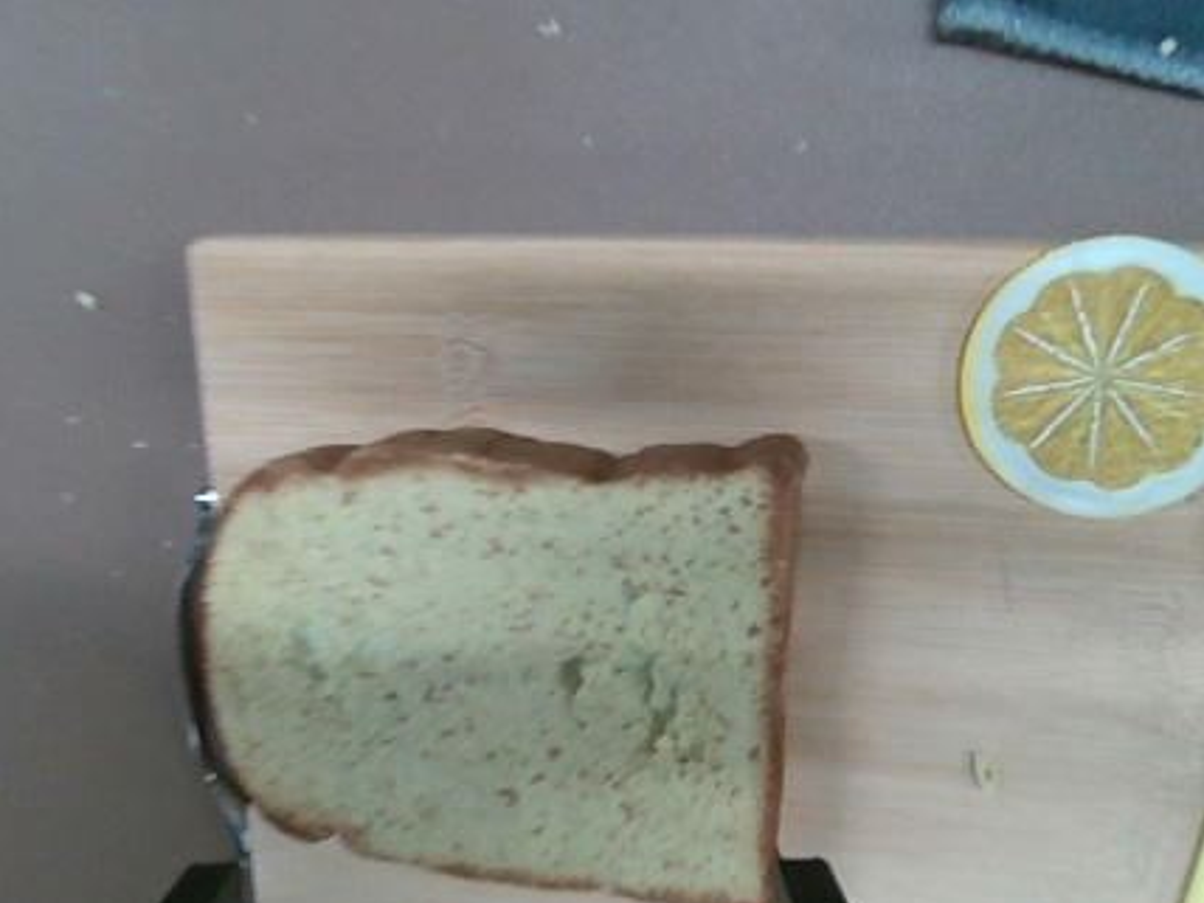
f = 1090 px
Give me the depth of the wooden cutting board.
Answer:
247 mm
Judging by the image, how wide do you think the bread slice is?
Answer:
142 mm
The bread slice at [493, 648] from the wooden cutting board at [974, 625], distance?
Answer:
110 mm
